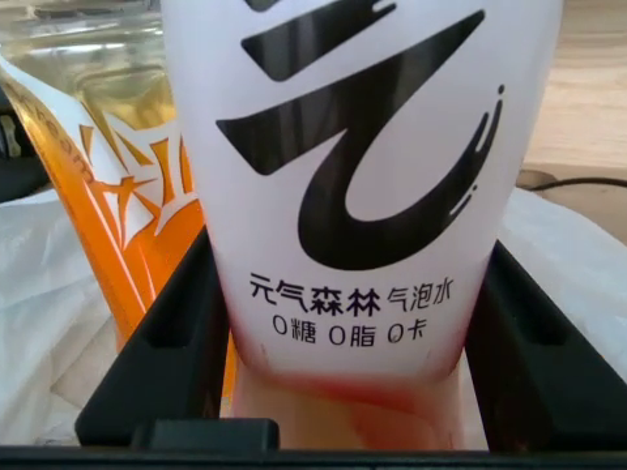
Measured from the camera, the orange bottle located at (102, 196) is 0.13 m away.
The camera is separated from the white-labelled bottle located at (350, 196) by 0.06 m.
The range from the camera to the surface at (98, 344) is 0.21 m.
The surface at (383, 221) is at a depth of 0.07 m.
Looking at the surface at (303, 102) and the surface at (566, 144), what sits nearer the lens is the surface at (303, 102).
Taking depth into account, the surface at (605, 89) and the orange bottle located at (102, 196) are 0.39 m apart.
